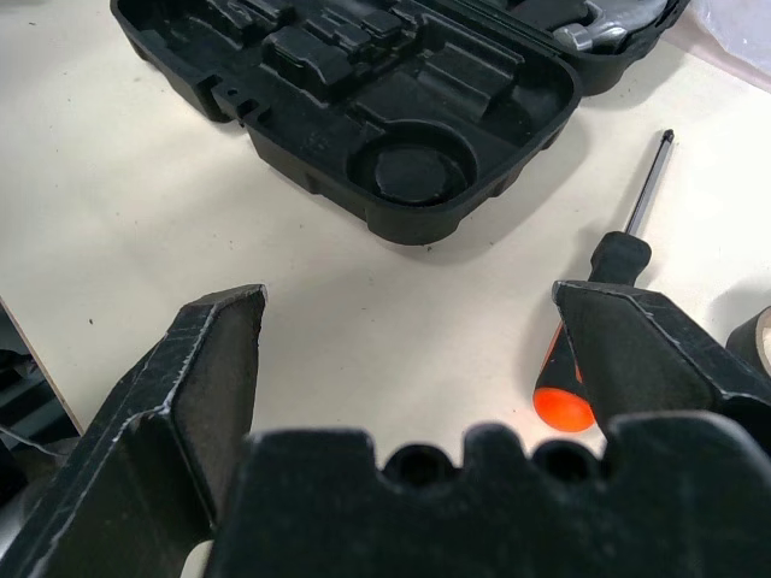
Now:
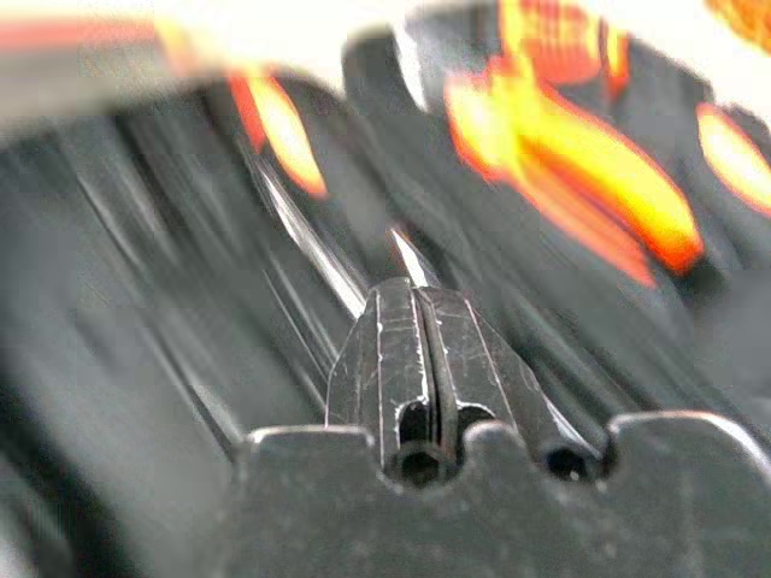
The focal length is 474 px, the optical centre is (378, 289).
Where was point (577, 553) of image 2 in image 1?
on the gripper
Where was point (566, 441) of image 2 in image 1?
on the gripper
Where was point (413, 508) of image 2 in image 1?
on the gripper
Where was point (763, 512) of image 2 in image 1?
on the gripper
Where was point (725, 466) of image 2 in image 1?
on the gripper
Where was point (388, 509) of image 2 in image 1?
on the gripper
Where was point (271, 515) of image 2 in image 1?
on the gripper
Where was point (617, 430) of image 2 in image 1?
on the gripper
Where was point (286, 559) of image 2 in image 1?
on the gripper
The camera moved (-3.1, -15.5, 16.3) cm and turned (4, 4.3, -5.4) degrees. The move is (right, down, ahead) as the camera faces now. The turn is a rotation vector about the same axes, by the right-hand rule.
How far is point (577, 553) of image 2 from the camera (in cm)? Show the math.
Same point in image 1: it moves with the camera, so can't triangulate
Depth by eye ≈ 4.5 cm
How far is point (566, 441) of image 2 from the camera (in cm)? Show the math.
Same point in image 1: it moves with the camera, so can't triangulate
Depth by eye ≈ 6.3 cm
